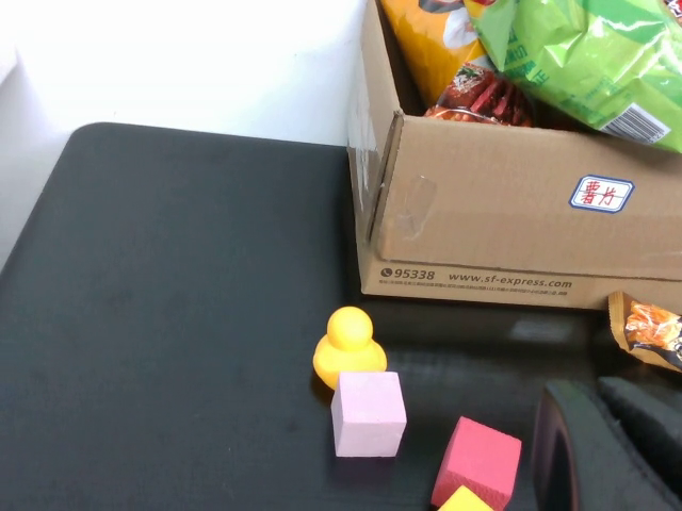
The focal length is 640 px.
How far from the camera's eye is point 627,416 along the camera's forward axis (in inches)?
3.82

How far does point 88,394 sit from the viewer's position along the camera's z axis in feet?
1.26

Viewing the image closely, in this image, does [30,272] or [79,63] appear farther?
[79,63]

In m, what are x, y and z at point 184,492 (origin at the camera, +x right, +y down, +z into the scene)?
(-0.081, 0.122, 0.346)

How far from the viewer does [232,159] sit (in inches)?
23.74

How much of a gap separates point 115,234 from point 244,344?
0.15 m

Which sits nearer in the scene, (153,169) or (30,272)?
(30,272)

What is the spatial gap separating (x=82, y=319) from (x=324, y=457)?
185 millimetres

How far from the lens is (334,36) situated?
1.927 ft

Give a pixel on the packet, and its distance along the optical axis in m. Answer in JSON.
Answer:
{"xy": [649, 329], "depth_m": 0.478}

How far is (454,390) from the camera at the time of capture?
42.9cm

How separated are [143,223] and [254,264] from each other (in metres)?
0.10

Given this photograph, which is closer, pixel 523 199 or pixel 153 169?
pixel 523 199

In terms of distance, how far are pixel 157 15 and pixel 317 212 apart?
0.22 m

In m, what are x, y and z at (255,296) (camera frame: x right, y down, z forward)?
(-0.060, 0.023, 0.467)

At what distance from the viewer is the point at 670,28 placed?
347 millimetres

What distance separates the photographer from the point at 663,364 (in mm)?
469

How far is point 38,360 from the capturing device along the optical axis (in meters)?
0.40
